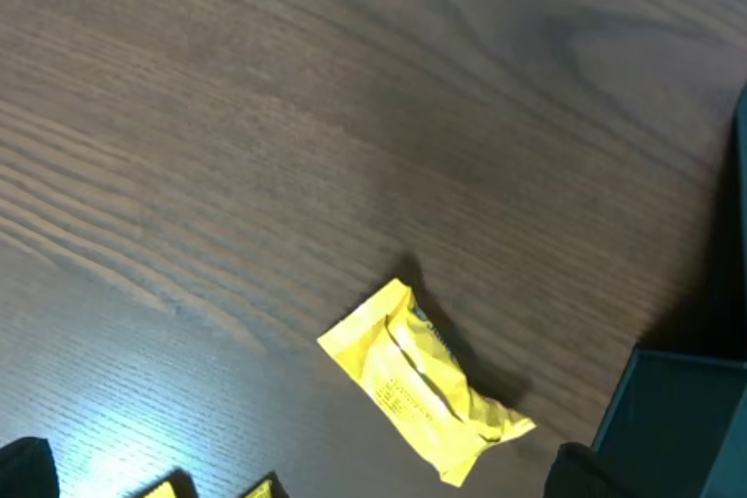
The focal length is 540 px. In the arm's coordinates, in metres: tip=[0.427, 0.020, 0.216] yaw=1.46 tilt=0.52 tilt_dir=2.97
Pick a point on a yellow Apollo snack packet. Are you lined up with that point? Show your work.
Yellow Apollo snack packet: pixel (383, 343)
Spot straight below the gripper: (281, 358)
Gap right in the picture ≈ 0.055 m
Gap up in the picture ≈ 0.011 m
Picture right, in the arm's axes = (cos(yaw), sin(yaw)) = (cos(1.46), sin(1.46)) = (0.111, 0.994)
Picture up, in the arm's axes = (-sin(yaw), cos(yaw)) = (-0.994, 0.111)
Move = gap right × picture right + gap up × picture up = 0.055 × (0.111, 0.994) + 0.011 × (-0.994, 0.111) = (-0.005, 0.056) m
Target = tip + move = (0.427, 0.020) + (-0.005, 0.056) = (0.422, 0.076) m
Distance to move = √((-0.005)² + 0.056²) = 0.056 m
Lined up (within 0.02 m)? 0.056 ≥ 0.02, so no
